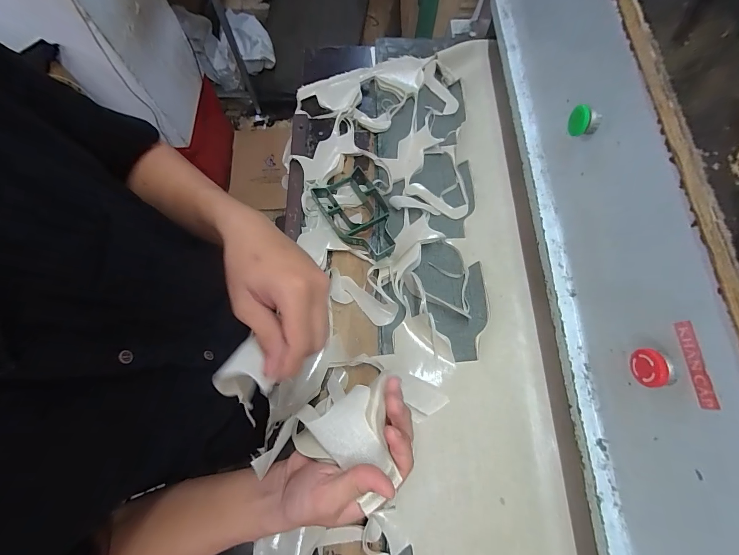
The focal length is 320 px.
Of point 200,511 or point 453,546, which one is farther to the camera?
point 453,546

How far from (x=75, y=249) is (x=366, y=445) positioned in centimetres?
25.7

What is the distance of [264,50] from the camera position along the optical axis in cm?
199.2

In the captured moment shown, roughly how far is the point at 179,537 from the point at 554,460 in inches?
20.00

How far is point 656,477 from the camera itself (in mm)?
347

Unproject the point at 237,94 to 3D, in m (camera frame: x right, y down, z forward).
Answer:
(-0.859, -1.196, 2.084)

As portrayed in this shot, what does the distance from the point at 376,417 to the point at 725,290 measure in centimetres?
31.7

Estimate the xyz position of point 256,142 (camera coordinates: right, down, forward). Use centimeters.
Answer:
(-70.6, -84.3, 198.7)

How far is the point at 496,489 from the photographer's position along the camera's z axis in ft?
1.587

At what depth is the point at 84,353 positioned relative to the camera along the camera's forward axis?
23.0cm

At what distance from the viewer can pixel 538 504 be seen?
477 millimetres

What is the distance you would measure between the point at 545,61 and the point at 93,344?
898 mm

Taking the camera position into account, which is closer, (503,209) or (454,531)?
(454,531)

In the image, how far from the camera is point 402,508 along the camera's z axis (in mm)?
466

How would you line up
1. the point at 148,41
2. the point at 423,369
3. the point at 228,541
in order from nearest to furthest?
the point at 228,541 < the point at 423,369 < the point at 148,41

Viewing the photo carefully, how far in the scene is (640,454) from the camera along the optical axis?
36.5 centimetres

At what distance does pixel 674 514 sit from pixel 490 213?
0.479m

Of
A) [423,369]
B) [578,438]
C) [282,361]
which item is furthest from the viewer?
[423,369]

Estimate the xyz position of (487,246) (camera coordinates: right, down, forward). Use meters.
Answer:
(0.224, -0.060, 0.606)

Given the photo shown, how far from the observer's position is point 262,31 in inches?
79.84

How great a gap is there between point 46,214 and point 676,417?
22.17 inches

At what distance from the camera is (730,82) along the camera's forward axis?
34.1 cm

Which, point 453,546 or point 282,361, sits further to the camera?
point 453,546
